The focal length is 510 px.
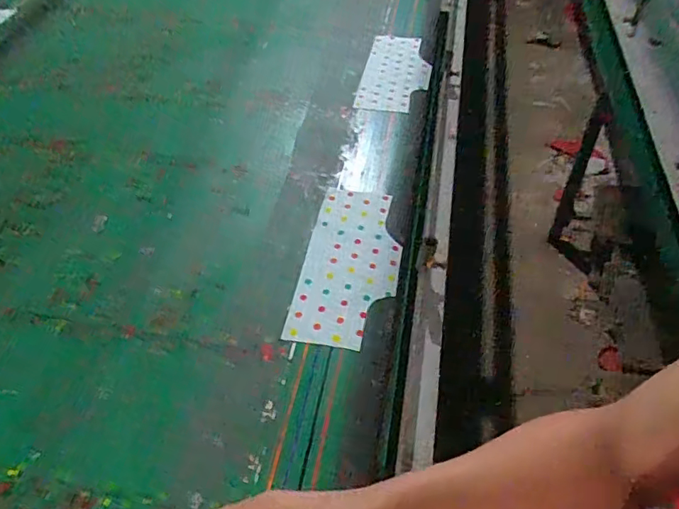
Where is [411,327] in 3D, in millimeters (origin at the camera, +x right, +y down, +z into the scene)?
(94, 95, 670)

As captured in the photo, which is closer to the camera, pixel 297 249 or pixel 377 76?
pixel 297 249

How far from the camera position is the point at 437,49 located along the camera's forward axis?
1.463 meters

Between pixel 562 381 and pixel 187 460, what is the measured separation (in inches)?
17.78

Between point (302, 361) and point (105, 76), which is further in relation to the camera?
point (105, 76)

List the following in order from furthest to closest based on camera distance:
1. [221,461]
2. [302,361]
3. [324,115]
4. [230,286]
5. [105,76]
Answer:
1. [105,76]
2. [324,115]
3. [230,286]
4. [302,361]
5. [221,461]

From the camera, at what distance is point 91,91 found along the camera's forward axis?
1355 millimetres

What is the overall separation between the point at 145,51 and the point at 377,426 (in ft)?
3.769

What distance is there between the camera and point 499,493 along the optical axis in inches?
15.75

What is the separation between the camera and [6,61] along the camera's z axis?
128.4 centimetres

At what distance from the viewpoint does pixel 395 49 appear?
1.046 metres

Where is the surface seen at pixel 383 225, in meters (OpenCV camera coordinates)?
(0.066, -0.043, 0.769)

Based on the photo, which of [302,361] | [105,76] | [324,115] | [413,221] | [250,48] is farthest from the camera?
[105,76]

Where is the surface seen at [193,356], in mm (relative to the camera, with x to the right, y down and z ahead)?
(-184, 129, 642)

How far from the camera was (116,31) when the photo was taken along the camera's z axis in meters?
1.320

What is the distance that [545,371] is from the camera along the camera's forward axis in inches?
24.71

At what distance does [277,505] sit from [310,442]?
0.169 metres

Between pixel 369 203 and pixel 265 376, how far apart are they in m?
0.320

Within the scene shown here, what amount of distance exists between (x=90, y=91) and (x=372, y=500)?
1331 millimetres

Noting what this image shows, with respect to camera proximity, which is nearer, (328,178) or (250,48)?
(328,178)

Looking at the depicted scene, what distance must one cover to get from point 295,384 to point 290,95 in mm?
649

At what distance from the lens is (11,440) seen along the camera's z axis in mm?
593

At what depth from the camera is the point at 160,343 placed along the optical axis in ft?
2.145
